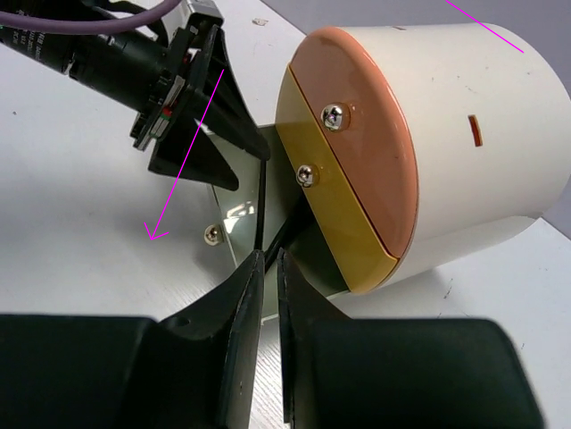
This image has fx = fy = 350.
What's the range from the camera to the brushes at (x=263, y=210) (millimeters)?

413 millimetres

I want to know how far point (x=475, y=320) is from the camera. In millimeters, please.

34 millimetres

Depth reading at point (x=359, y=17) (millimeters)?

573 millimetres

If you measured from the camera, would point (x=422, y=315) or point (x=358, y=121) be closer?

Point (x=358, y=121)

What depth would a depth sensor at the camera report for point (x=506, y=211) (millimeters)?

278 millimetres

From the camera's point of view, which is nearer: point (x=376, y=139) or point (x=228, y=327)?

Point (x=228, y=327)

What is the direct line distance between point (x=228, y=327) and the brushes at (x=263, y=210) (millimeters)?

340 millimetres

